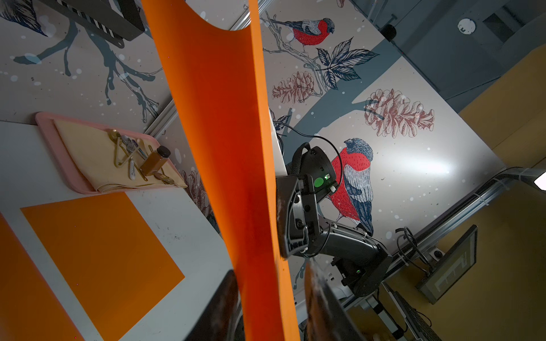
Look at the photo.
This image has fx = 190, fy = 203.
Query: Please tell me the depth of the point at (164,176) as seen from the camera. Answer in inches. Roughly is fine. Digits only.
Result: 29
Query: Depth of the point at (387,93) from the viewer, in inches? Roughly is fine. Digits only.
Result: 28
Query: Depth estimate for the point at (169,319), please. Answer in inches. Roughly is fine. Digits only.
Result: 17
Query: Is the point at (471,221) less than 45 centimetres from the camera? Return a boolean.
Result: False
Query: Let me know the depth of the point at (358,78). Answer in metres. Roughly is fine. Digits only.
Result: 0.72
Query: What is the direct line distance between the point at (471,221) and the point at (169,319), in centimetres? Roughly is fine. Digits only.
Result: 102
